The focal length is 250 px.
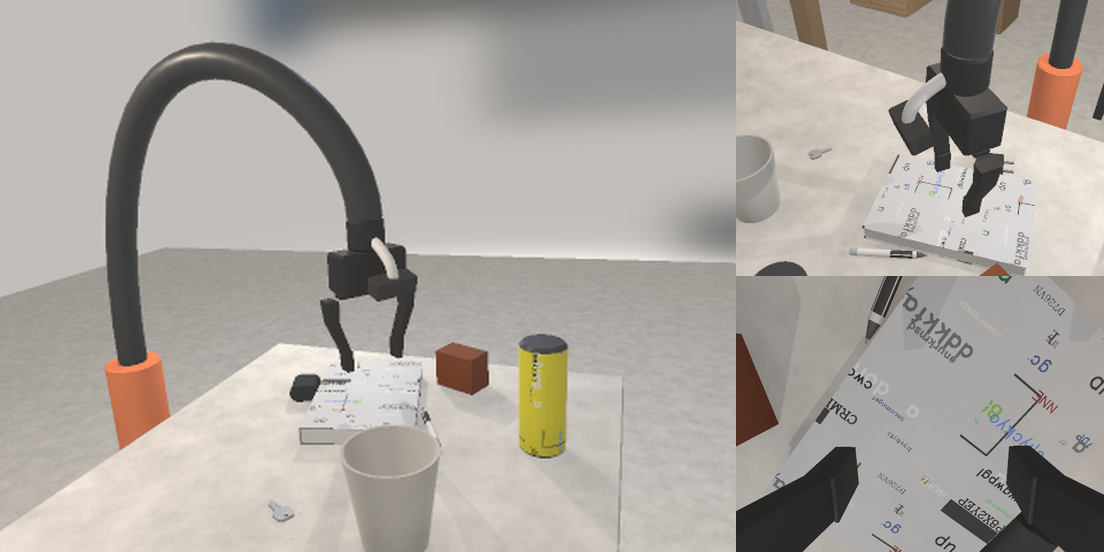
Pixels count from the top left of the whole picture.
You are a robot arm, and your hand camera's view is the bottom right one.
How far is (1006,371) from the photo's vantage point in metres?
0.148

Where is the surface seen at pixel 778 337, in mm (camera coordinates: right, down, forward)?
(-93, -50, 167)

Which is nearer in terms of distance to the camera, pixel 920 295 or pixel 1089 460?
pixel 920 295

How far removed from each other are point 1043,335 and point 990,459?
79 millimetres

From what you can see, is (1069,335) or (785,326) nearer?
(1069,335)

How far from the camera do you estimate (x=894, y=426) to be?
0.517 ft

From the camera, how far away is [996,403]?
15.3cm

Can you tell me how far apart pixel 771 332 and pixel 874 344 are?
75 mm

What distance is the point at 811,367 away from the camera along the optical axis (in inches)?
6.74

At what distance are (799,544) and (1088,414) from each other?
16.2 cm

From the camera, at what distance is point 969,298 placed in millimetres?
138

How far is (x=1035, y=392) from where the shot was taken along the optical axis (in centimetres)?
15.0

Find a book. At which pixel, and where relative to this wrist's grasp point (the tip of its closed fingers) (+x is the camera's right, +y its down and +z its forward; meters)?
[958, 410], offset (0.018, -0.026, 0.035)

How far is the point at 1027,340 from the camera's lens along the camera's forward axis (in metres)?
0.143

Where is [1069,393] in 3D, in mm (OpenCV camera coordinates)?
(88, -12, 150)

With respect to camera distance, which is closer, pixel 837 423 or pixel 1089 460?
pixel 837 423

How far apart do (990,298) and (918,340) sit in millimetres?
45

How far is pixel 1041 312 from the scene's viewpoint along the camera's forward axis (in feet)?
0.457
